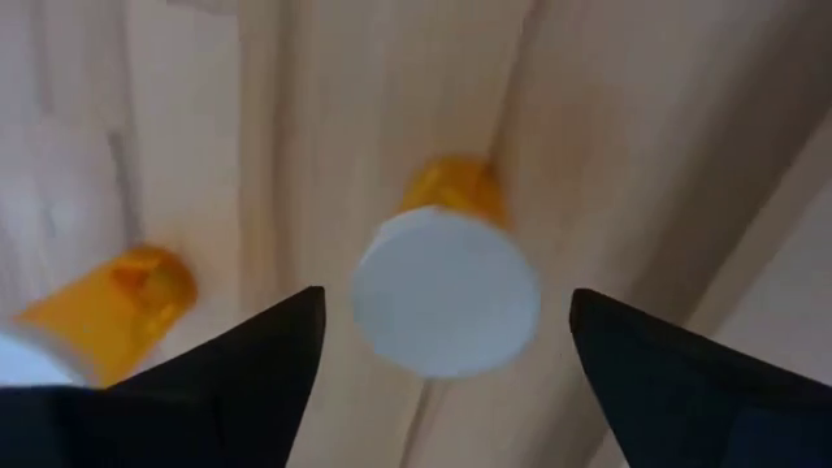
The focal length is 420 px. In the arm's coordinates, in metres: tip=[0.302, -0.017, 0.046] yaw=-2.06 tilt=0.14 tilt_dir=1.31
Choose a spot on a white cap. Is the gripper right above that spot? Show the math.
White cap: at (446, 310)
Going straight down, the gripper lands at: (457, 311)
Gap right in the picture ≈ -0.002 m
Gap up in the picture ≈ 0.006 m
Picture right, in the arm's axes = (cos(yaw), sin(yaw)) = (cos(-2.06), sin(-2.06)) = (-0.470, -0.883)
Picture up, in the arm's axes = (-sin(yaw), cos(yaw)) = (0.883, -0.470)
Move = gap right × picture right + gap up × picture up = -0.002 × (-0.470, -0.883) + 0.006 × (0.883, -0.470) = (0.006, -0.001) m
Goal = tip + move = (0.302, -0.017) + (0.006, -0.001) = (0.308, -0.018) m
Length of the move = √(0.006² + (-0.001)²) = 0.006 m
Lined up (within 0.02 m)? 0.006 < 0.02, so yes
